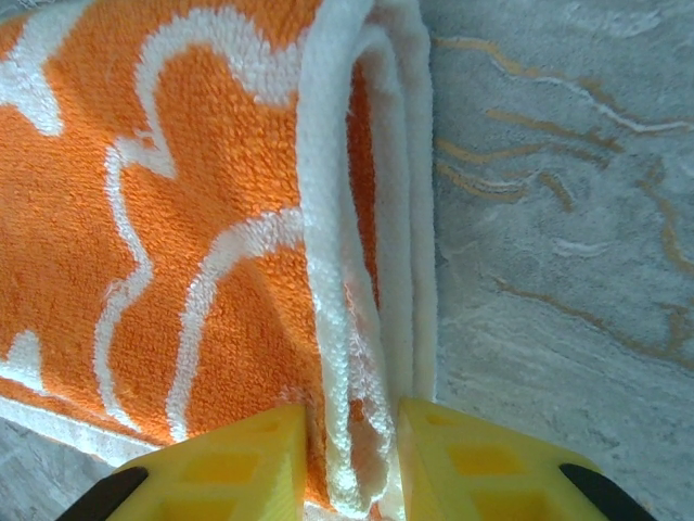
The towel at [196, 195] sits 87 mm from the camera.
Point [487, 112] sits 76 mm from the camera.
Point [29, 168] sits 112 mm from the camera.
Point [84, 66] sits 88 mm from the camera.
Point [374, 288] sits 82 mm from the camera.
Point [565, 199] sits 74 mm from the camera.
